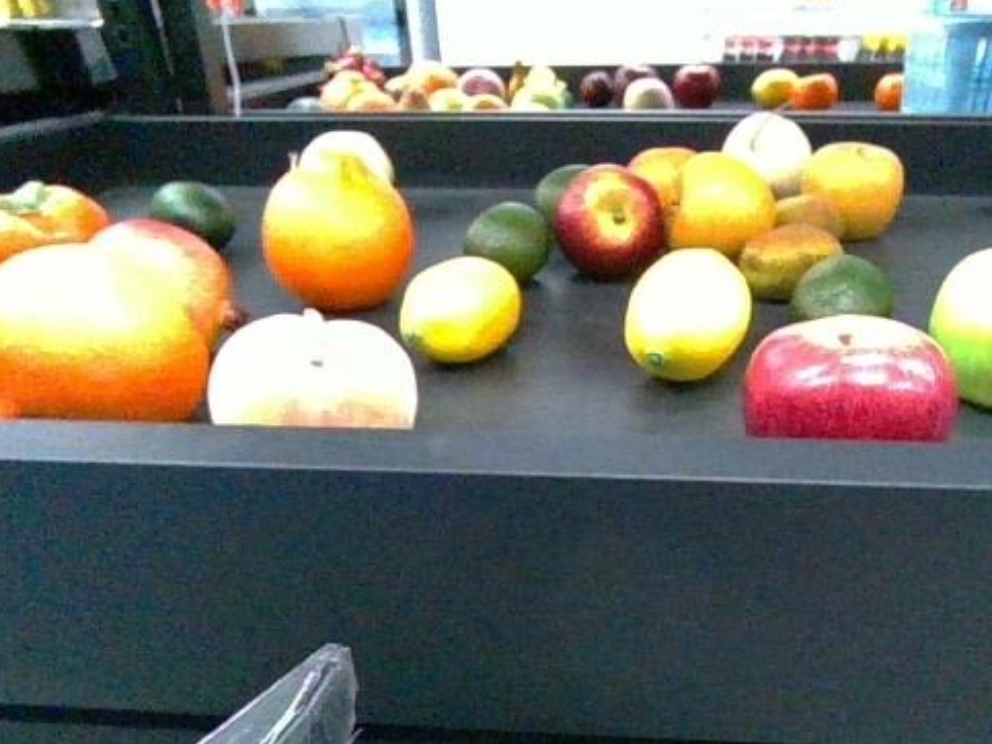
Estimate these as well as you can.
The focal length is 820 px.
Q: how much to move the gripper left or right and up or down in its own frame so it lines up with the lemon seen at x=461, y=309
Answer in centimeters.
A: left 9.4 / down 6.7
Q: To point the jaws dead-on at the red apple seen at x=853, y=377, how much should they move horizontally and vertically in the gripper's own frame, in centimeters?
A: right 7.7 / down 4.1
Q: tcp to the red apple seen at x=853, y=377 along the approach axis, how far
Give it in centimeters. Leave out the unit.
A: 20.0
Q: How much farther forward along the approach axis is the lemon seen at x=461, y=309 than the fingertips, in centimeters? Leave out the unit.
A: 36.4
